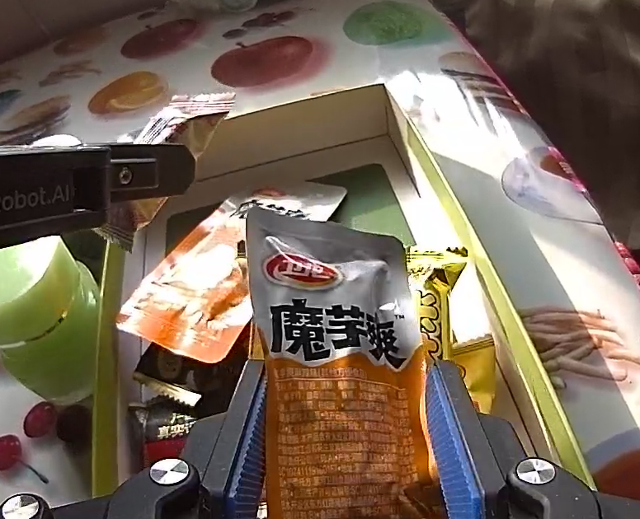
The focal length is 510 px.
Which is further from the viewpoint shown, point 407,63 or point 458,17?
point 458,17

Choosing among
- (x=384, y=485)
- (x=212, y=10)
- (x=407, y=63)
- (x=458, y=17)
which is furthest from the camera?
(x=458, y=17)

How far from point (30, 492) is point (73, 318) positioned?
0.083m

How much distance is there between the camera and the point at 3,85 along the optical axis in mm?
482

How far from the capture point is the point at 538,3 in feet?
1.638

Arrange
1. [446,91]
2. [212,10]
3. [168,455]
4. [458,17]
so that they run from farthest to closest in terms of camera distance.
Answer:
[458,17], [212,10], [446,91], [168,455]

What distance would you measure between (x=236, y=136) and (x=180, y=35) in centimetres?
25.6

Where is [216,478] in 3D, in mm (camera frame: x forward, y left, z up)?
(79, 18, -37)

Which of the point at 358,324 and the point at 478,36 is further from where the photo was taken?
the point at 478,36

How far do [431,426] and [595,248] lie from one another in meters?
0.146

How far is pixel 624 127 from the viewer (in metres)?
0.453

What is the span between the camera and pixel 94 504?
2.96 inches

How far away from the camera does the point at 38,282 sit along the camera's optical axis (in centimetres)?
16.4

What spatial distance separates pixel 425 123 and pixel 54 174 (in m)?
0.232

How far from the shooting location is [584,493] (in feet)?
0.223

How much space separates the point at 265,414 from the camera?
112mm

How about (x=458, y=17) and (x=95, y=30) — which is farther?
(x=458, y=17)

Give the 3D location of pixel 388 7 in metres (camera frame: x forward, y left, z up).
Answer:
(0.404, -0.058, 0.221)

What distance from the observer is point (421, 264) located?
6.93 inches

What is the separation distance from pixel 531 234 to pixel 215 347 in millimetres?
145

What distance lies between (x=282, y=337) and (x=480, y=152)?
180mm

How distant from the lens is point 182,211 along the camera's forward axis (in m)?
0.266

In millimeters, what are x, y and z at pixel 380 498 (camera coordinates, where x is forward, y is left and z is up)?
(107, -13, -55)
